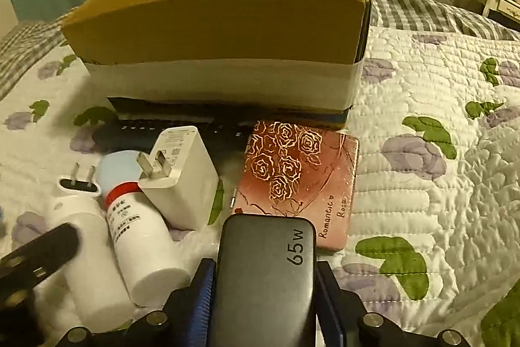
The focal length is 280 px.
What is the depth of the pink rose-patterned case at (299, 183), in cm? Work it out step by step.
Real size ≈ 6.4 cm
Endpoints: (242, 171), (353, 195)
Size in the image = √((353 − 242)² + (195 − 171)²) = 114 px
Depth = focal length × real size / size in the image = 280 × 6.4 / 114 = 15.7 cm
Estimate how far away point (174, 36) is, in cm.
14.1
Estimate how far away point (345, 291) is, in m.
0.095
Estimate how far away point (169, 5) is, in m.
0.121
